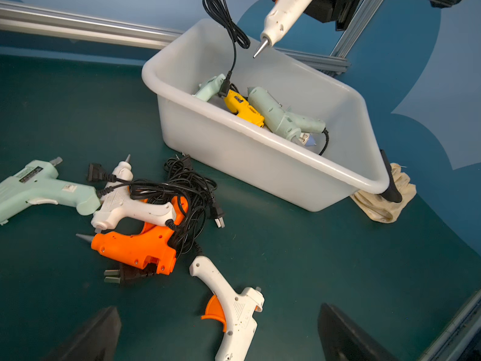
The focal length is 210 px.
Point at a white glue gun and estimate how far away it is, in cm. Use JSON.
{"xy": [231, 307], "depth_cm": 24.4}
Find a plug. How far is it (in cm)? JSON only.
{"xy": [216, 212], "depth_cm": 30.2}
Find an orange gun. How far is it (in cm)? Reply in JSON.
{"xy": [141, 249], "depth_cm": 24.1}
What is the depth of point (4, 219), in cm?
23.3
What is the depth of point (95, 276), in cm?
23.8
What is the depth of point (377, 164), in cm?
31.6
